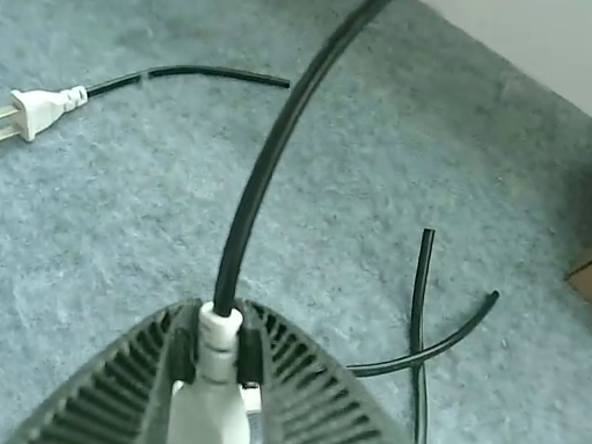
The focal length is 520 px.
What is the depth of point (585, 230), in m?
0.32
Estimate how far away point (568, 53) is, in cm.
36.8
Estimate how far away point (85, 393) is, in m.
0.09
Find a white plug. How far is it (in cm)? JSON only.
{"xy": [33, 111], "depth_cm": 25.3}
